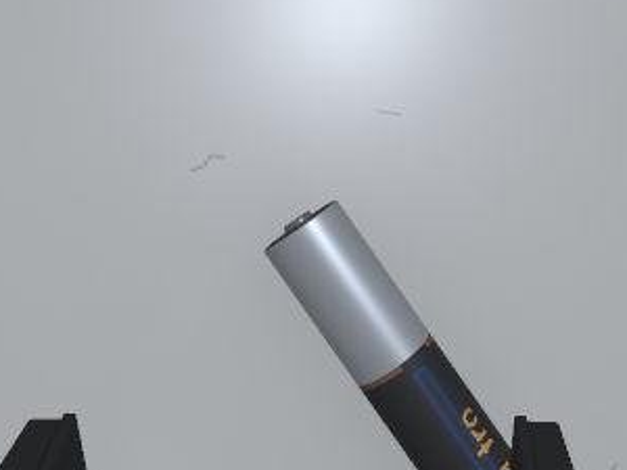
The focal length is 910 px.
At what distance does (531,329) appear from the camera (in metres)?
0.207

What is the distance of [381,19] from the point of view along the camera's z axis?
0.670ft

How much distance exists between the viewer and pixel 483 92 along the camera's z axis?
20.7 cm

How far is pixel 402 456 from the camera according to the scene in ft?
0.662

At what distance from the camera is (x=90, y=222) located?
0.636ft

